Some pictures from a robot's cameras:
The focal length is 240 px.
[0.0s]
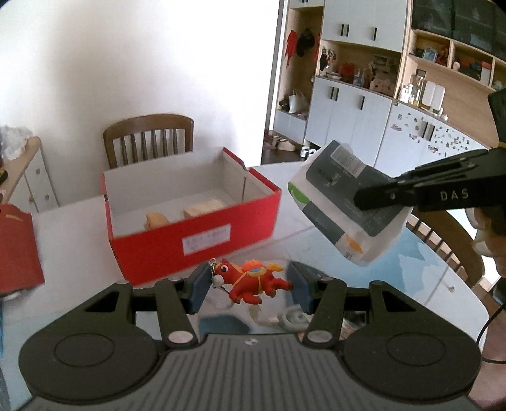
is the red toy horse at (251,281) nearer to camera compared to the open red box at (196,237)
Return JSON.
{"value": true}
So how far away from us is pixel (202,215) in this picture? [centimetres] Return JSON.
{"value_cm": 31.9}
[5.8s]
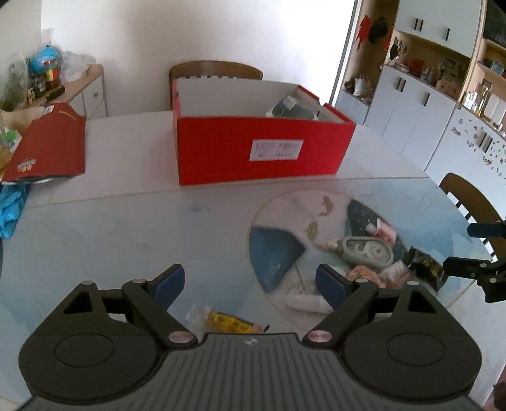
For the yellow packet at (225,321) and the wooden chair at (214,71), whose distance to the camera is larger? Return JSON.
{"value": "wooden chair"}
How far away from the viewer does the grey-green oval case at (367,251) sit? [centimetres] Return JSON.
{"value_cm": 27.3}
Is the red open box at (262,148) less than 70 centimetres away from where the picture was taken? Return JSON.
{"value": true}
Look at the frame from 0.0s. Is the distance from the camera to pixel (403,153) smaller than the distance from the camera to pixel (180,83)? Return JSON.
{"value": false}
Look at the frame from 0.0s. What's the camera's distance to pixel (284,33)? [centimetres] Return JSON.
{"value_cm": 235.4}
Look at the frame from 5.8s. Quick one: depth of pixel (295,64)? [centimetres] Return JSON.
{"value_cm": 109.1}
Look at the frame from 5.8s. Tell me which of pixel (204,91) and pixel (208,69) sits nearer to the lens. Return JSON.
{"value": "pixel (204,91)"}
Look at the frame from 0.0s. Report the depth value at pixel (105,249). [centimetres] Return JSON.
{"value_cm": 38.0}
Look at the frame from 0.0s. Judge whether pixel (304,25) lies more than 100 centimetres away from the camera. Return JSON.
{"value": true}
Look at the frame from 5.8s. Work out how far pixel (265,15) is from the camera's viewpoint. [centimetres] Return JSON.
{"value_cm": 85.7}
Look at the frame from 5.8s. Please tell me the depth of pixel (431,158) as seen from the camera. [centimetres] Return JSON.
{"value_cm": 167.0}
